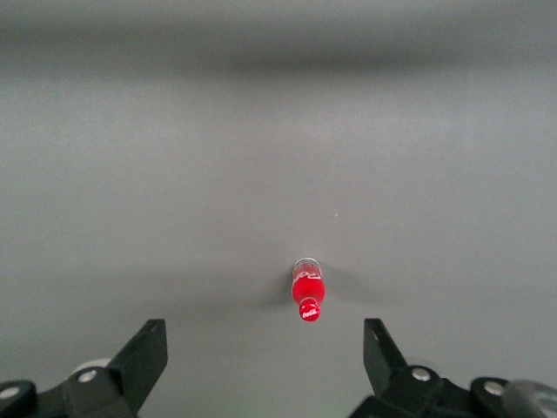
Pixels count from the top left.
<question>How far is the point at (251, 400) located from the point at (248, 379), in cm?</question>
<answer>4.8 centimeters</answer>
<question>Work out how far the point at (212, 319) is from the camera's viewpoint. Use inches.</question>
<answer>25.7 inches</answer>
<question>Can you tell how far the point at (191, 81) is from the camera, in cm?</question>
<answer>59.3 centimeters</answer>
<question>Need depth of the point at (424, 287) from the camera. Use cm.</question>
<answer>63.8 centimeters</answer>
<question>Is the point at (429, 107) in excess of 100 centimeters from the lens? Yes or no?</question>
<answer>no</answer>
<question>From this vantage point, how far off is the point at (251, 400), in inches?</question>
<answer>27.0 inches</answer>
